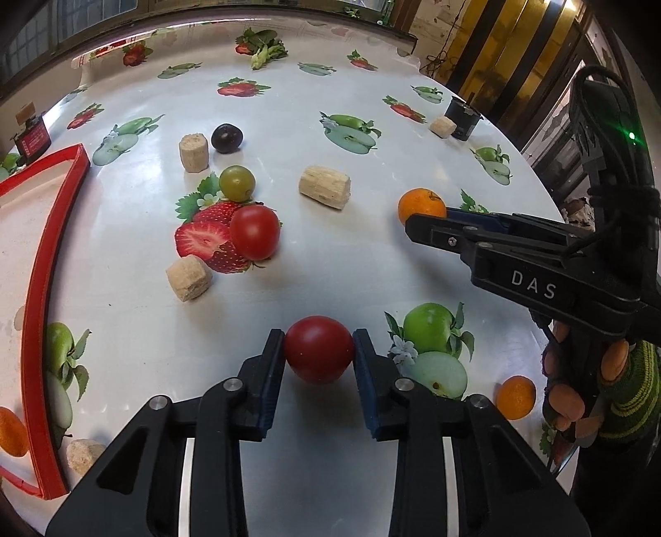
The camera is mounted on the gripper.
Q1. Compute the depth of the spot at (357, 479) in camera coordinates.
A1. Somewhere near 106 mm.

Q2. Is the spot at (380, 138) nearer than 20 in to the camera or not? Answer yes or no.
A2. Yes

